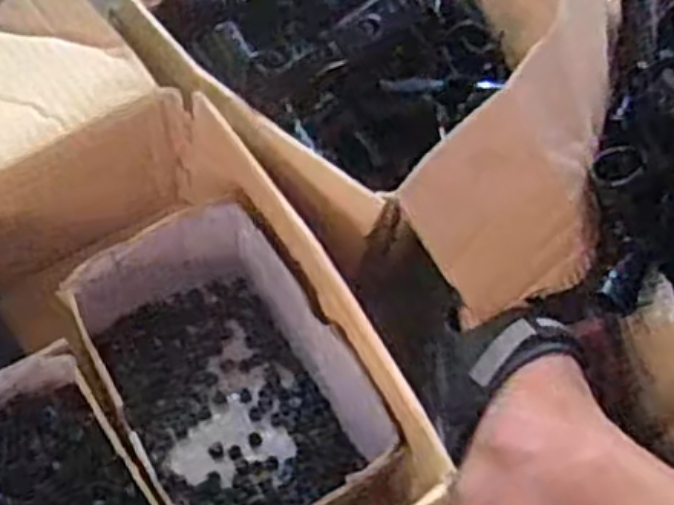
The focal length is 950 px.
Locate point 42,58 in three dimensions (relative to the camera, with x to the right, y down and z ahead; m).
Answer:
(-0.205, -0.134, 0.644)

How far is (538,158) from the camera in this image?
1.934 ft

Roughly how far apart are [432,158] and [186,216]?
17.9cm

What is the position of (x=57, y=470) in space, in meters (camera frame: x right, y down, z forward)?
(-0.176, 0.137, 0.576)

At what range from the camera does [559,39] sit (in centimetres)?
58.7

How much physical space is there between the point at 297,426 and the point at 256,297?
10.1cm

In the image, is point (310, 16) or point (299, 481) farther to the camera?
point (310, 16)

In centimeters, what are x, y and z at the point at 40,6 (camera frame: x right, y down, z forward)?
(-21.0, -17.4, 65.9)

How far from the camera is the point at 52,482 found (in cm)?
57.3

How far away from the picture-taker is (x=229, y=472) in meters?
0.651

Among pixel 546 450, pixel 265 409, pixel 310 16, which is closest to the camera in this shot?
pixel 546 450

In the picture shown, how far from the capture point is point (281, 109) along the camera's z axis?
27.33 inches

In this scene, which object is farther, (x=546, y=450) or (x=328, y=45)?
(x=328, y=45)

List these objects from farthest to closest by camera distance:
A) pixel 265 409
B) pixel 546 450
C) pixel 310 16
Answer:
pixel 310 16 > pixel 265 409 > pixel 546 450

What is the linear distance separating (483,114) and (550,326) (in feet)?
0.514

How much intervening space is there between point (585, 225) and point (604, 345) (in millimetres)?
93

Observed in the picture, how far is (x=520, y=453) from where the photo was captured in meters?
0.598

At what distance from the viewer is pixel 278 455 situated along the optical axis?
25.99 inches

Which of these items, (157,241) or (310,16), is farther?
(310,16)

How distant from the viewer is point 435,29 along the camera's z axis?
30.43 inches

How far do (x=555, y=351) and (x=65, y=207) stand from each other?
1.151 ft

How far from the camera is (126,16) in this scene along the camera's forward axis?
680 millimetres

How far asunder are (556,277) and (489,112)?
14.6 cm
